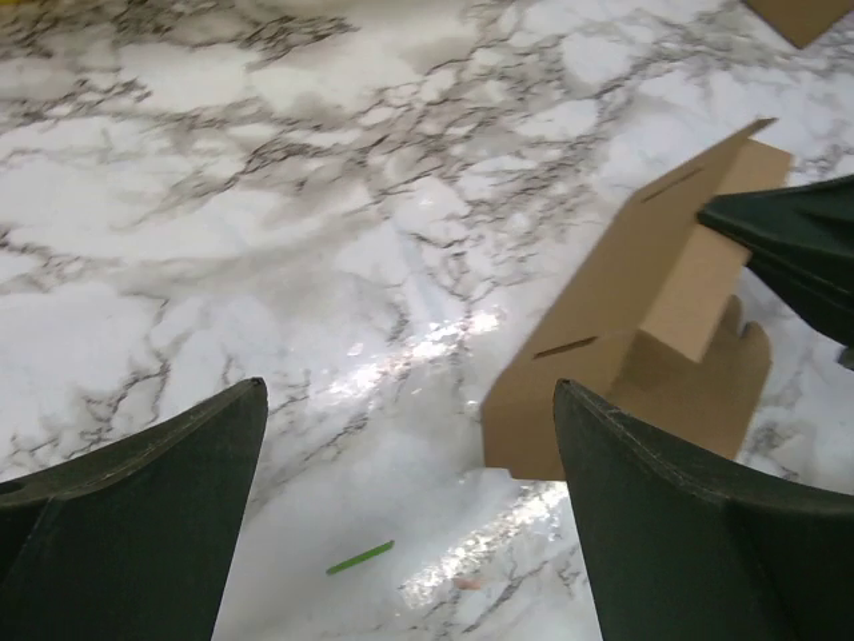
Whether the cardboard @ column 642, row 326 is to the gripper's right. yes
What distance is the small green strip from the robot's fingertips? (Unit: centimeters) approximately 9.4cm
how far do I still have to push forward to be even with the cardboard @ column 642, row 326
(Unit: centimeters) approximately 3.7cm
